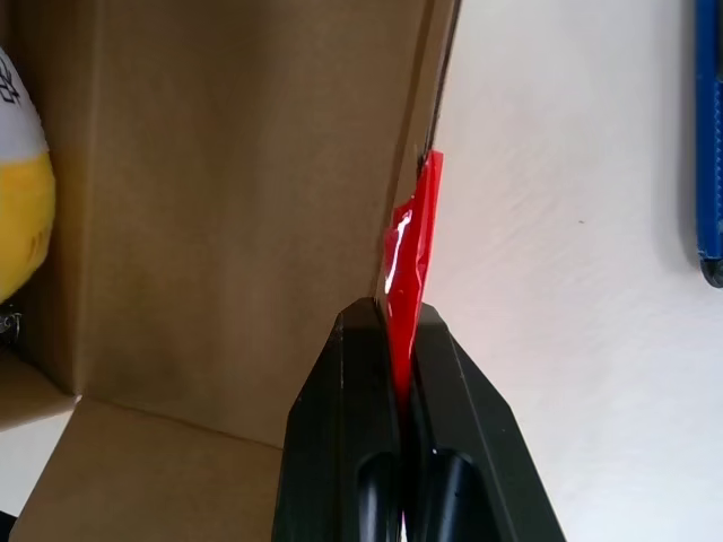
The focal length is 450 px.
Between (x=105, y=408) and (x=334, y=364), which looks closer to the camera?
(x=334, y=364)

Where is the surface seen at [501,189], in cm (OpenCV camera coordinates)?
(5.4, -3.0, 16.5)

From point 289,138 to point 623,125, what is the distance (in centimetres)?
11.9

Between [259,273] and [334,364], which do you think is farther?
[259,273]

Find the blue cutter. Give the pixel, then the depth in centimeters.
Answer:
[710, 136], 14.7 centimeters

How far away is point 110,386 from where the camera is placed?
0.182 meters

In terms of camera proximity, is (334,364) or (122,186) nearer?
(334,364)

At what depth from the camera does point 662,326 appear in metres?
0.164

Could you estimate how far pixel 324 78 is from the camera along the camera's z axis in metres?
0.149

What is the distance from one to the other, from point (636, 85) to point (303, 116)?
117 mm

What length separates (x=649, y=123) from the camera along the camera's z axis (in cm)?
15.5

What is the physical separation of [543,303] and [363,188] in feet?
0.267

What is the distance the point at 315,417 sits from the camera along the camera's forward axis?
6.1 cm

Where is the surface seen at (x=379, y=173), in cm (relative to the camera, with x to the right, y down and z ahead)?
(0.8, -3.3, 15.1)

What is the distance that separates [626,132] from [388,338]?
14.0 centimetres

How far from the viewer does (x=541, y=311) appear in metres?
0.168

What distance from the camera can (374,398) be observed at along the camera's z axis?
61 millimetres

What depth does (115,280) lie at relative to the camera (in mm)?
175
